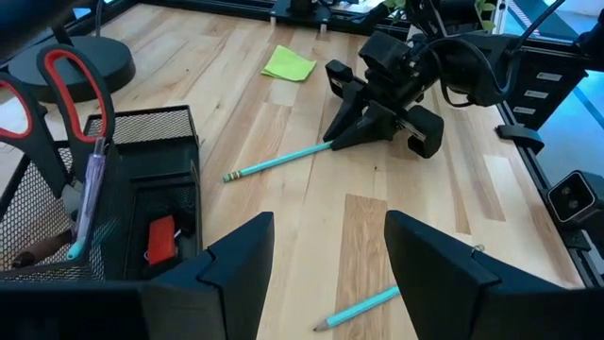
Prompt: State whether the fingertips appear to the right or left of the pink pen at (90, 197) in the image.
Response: right

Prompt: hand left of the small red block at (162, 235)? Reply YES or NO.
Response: NO

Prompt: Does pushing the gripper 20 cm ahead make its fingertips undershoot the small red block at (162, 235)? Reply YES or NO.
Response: NO

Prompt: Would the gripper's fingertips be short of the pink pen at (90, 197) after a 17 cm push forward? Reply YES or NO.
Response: NO

